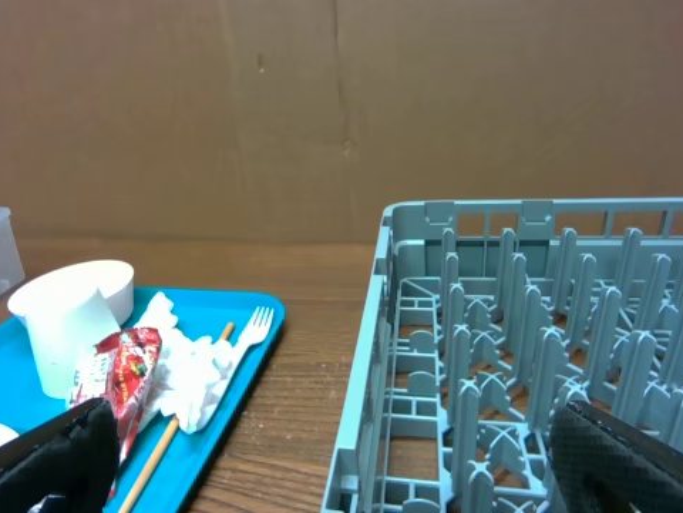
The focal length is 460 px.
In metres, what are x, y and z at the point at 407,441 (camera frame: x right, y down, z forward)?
(0.046, 0.129, 0.324)

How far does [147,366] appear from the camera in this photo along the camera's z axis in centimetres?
34.5

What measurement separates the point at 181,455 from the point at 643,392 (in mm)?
305

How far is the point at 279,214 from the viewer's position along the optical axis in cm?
65.1

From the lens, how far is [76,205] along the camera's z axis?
28.56 inches

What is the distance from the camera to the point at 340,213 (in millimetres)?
632

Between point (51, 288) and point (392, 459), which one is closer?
point (392, 459)

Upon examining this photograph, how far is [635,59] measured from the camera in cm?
48.9

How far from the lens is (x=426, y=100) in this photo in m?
0.549

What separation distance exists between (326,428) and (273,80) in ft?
1.385

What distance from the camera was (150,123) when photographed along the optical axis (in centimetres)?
63.3

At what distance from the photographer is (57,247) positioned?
2.357ft

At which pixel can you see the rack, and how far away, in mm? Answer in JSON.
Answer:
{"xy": [567, 285], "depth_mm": 429}

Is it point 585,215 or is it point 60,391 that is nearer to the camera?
point 60,391

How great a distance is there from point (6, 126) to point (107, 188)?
18.0 centimetres

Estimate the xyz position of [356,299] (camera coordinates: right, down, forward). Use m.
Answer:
(0.016, 0.048, 0.509)

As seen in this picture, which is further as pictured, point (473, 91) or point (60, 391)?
point (473, 91)

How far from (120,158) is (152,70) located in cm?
14.4
